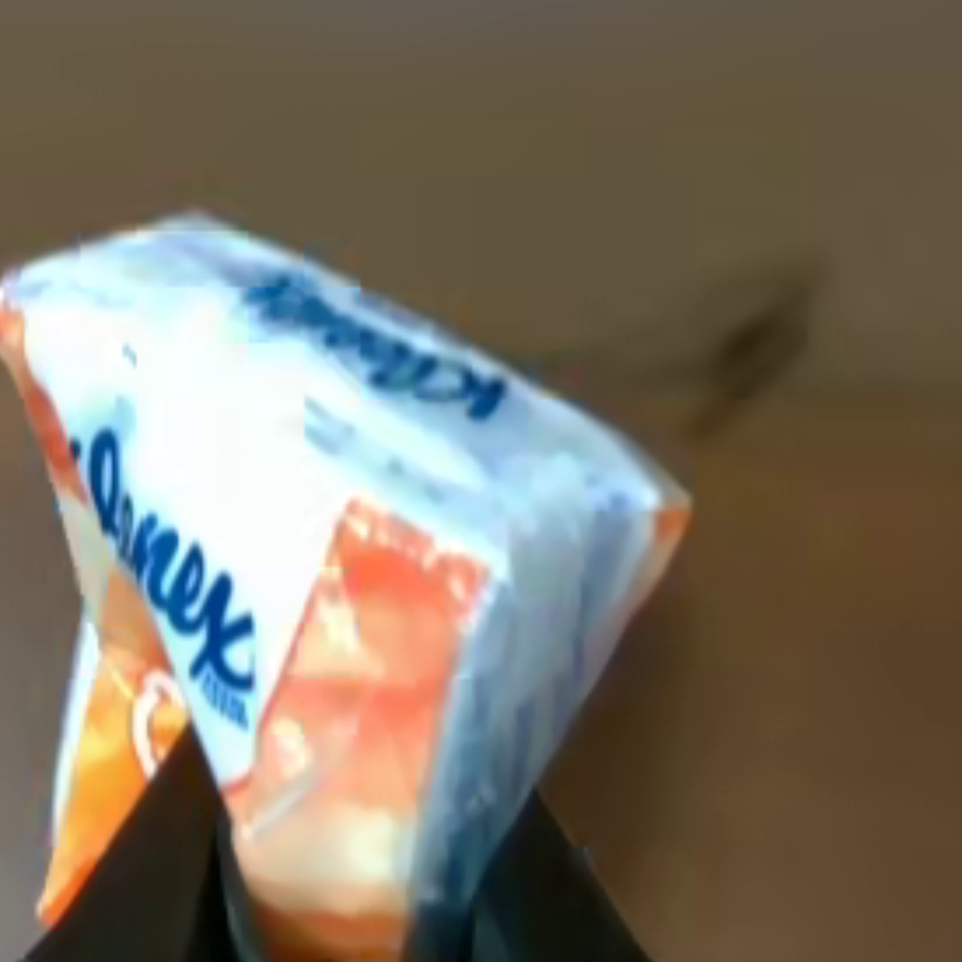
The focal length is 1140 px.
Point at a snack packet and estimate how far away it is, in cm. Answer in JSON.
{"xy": [379, 536], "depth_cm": 6.9}
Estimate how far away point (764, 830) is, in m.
0.260
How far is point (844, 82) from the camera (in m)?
0.264
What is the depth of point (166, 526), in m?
0.079
